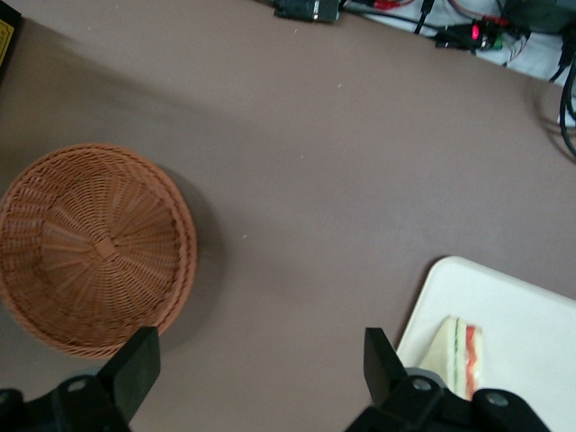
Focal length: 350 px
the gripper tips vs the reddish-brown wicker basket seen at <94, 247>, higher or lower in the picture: lower
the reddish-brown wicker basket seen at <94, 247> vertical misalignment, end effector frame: down by 1.8 in
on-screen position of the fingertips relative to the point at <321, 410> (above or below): above
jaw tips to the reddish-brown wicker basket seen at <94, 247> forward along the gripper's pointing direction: 13.6 in
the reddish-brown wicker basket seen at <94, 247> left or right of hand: left
